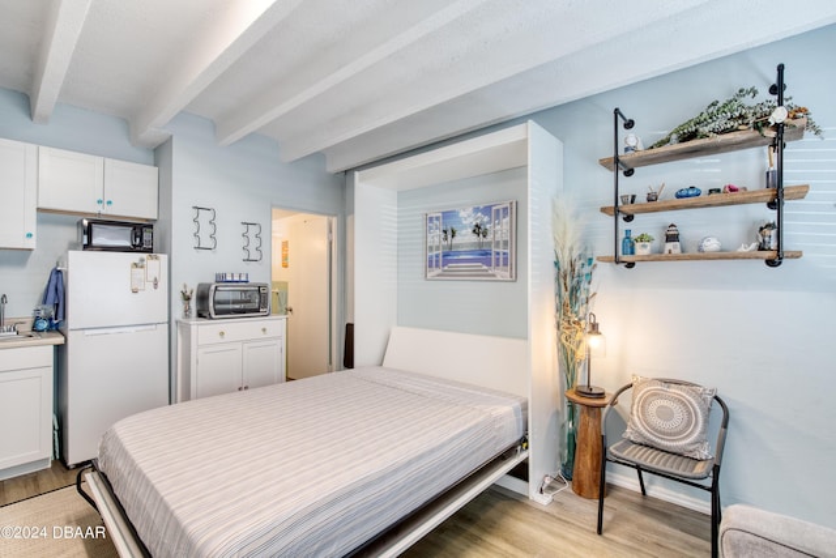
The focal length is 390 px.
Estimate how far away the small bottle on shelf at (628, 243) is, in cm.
247.3
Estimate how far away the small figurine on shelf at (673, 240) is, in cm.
230.1
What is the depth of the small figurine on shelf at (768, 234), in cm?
201.8
